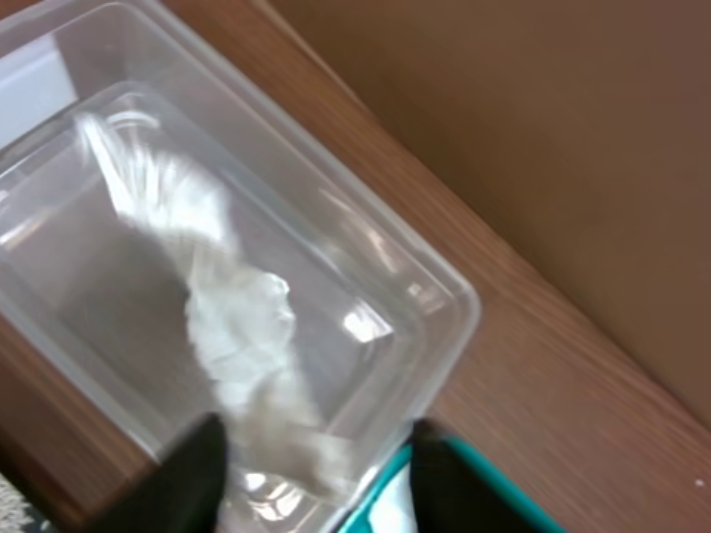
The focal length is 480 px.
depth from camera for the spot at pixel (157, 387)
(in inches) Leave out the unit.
12

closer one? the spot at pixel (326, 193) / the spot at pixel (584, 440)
spot at pixel (326, 193)

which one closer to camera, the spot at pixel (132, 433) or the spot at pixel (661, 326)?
spot at pixel (132, 433)

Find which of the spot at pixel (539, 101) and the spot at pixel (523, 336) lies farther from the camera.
spot at pixel (523, 336)

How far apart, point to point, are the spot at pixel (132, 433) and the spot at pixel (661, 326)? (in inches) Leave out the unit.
16

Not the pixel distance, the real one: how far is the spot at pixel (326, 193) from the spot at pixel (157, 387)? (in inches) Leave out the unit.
7

